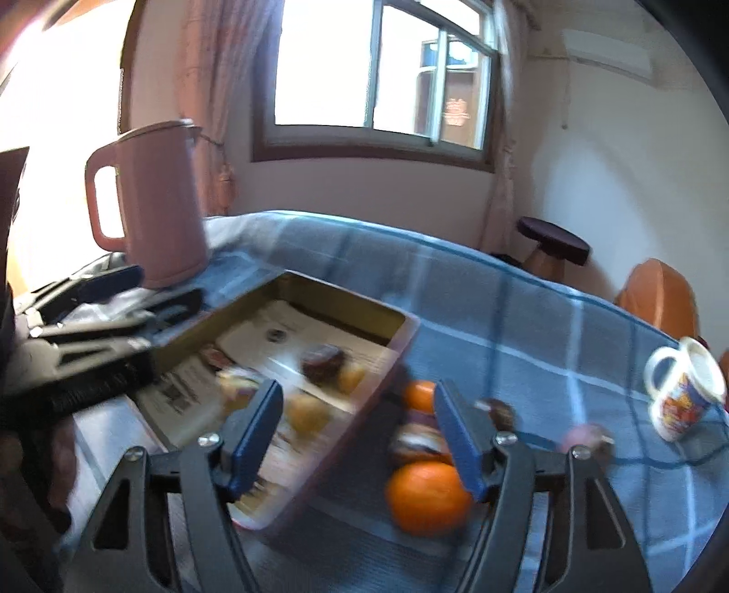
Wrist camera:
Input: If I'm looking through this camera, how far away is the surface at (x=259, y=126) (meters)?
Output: 0.871 meters
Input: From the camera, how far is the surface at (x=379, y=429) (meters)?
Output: 0.190 meters
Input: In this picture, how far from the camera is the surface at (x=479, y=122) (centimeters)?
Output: 166.4 centimeters
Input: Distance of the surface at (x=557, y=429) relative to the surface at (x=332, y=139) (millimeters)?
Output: 1355 millimeters
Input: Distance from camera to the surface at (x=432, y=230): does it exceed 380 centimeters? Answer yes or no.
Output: no
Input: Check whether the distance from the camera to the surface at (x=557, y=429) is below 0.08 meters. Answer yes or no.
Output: no
